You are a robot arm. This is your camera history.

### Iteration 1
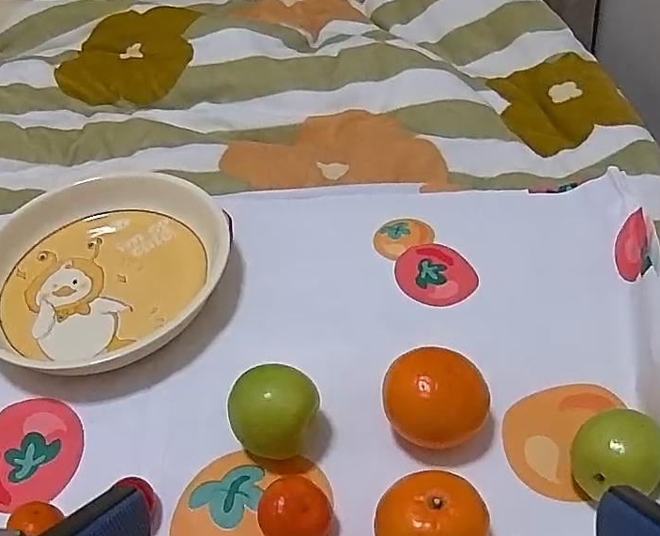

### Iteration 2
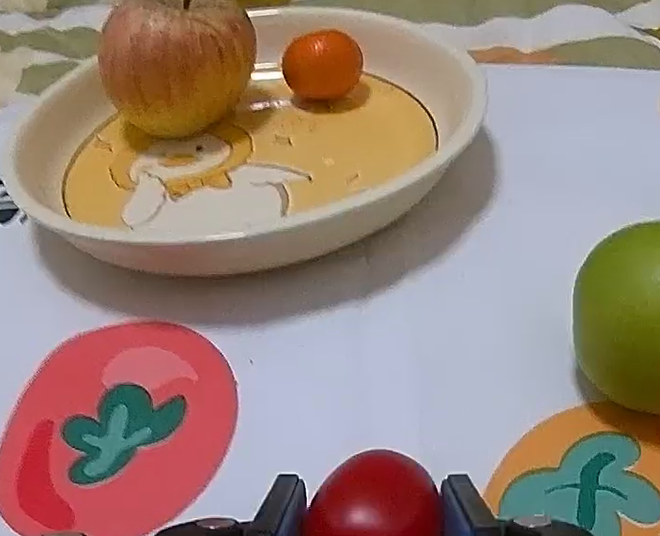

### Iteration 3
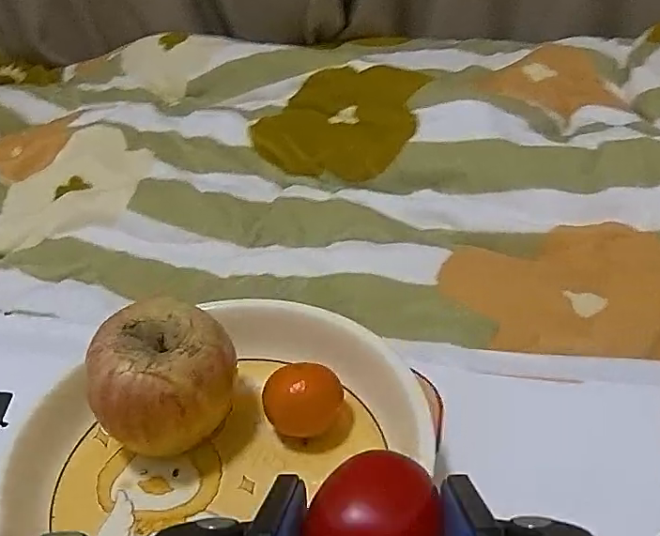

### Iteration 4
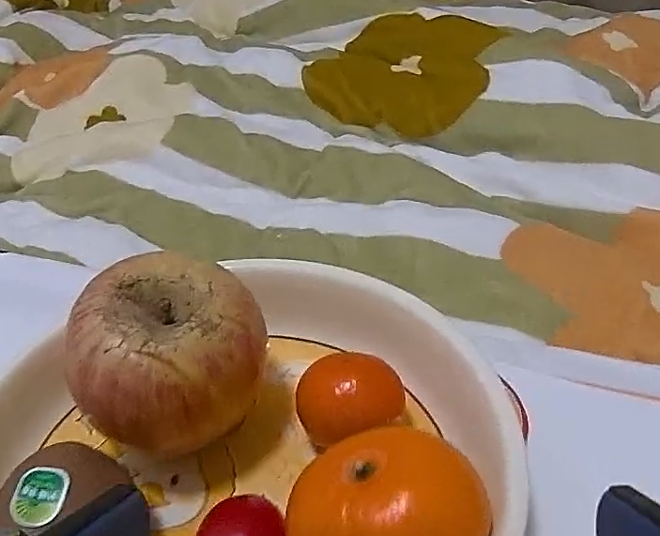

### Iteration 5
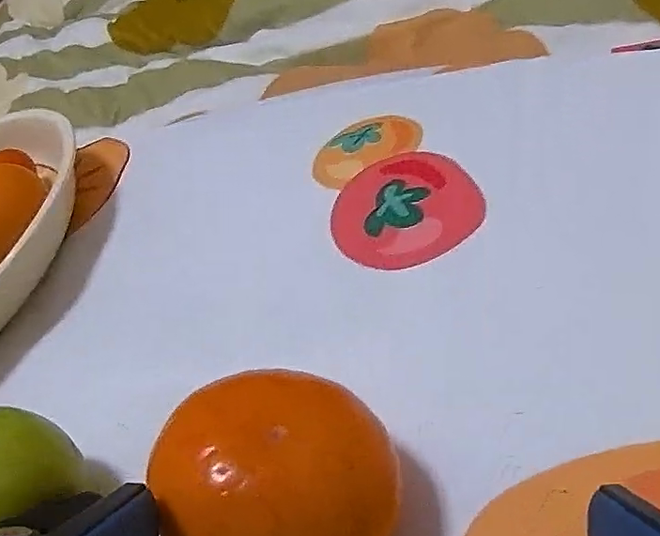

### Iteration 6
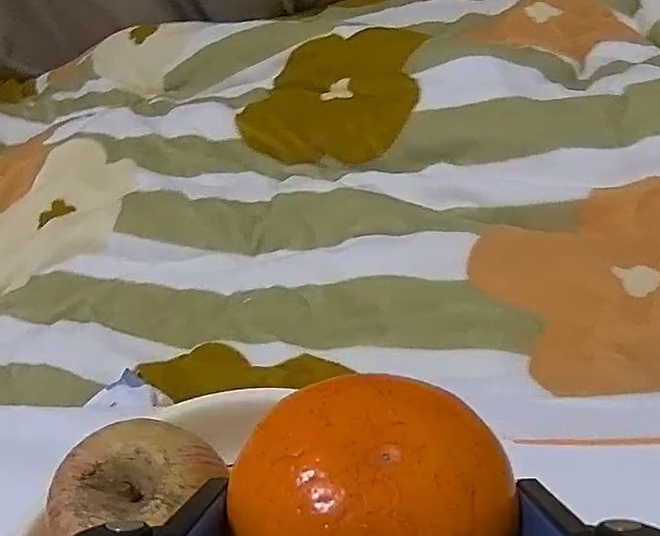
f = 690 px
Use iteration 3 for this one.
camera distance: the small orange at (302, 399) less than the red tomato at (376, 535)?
no
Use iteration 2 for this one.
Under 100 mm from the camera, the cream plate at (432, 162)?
no
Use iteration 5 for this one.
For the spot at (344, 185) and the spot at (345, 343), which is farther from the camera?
the spot at (344, 185)
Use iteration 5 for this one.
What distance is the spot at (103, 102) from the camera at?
837 mm
